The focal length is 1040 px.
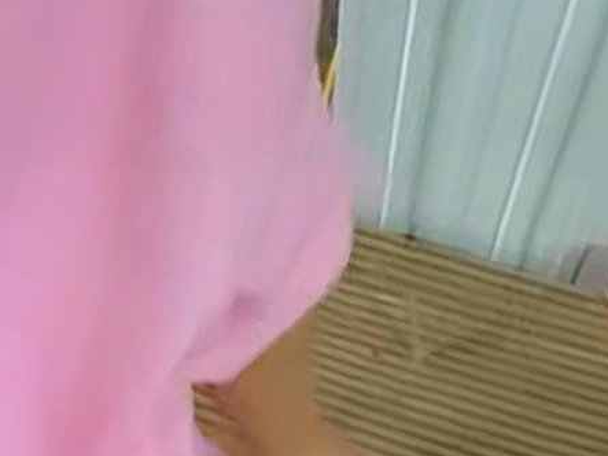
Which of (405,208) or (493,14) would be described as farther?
(405,208)

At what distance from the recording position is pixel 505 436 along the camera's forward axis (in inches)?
40.62

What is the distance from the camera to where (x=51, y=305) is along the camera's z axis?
20.5 cm

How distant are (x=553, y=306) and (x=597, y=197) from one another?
0.585 feet

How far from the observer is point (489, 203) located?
4.112ft

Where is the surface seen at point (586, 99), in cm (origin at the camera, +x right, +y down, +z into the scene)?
(30.5, -13.9, 115.9)

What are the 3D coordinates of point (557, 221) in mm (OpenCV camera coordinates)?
(293, -7, 1233)

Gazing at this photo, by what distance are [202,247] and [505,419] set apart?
87.9 cm

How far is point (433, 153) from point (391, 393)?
32.9 cm

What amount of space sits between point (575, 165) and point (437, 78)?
0.184 meters

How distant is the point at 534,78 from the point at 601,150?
0.110 metres

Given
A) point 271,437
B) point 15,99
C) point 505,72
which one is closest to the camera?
point 15,99

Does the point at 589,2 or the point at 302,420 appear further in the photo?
the point at 589,2

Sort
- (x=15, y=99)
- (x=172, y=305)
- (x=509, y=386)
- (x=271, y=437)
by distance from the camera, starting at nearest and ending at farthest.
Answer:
(x=15, y=99) < (x=172, y=305) < (x=271, y=437) < (x=509, y=386)

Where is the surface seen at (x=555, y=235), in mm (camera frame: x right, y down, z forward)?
(291, 9, 1238)

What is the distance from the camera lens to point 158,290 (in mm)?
212

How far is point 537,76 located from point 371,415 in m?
0.419

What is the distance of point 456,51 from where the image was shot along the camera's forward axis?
1.193m

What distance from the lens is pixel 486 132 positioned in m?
1.224

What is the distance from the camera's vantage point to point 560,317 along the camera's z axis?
108.3 centimetres

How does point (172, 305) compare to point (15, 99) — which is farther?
point (172, 305)

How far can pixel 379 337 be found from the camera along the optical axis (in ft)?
3.554

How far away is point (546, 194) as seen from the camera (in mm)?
1231
